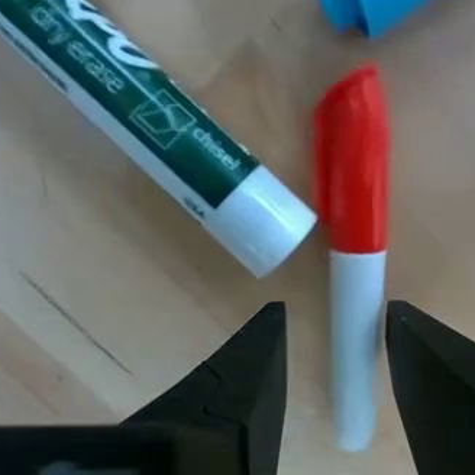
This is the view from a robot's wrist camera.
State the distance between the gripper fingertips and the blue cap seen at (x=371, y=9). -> The fingertips are 2.6 in from the blue cap seen at (x=371, y=9).
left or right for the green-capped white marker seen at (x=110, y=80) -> From what I can see, left.
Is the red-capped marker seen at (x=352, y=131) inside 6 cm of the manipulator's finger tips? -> Yes.
